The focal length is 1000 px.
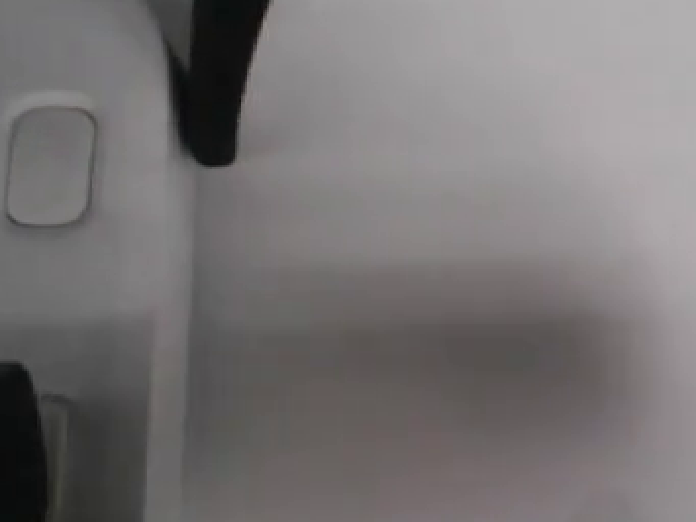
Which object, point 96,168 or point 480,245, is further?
point 480,245

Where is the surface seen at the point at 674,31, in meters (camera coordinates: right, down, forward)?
(0.061, -0.043, 0.184)

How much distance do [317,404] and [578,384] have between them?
0.04 meters

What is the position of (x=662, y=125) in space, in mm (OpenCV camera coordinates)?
(57, -25, 179)

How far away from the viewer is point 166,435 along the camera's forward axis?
0.15 meters

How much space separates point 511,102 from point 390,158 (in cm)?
2.5

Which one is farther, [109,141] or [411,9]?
[411,9]

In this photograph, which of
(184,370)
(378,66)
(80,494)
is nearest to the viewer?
(80,494)

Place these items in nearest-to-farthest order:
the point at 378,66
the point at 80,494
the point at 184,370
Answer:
the point at 80,494 < the point at 184,370 < the point at 378,66

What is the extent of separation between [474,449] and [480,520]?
11 millimetres

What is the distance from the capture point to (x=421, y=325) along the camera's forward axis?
0.17 m

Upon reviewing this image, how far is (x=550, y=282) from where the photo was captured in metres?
0.17

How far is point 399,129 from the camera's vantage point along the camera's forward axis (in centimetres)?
18.0

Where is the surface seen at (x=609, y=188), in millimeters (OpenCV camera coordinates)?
(47, -13, 176)

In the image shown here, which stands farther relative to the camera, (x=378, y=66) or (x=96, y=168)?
(x=378, y=66)

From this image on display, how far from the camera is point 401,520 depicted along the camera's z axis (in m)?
0.16

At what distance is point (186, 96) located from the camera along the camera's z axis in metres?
0.16

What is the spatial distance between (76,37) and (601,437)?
0.10 meters

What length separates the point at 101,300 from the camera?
5.70 inches

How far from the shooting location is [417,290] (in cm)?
17.2

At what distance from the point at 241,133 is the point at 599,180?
0.211ft

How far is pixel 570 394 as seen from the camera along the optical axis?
16.7cm

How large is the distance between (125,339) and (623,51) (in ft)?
0.34
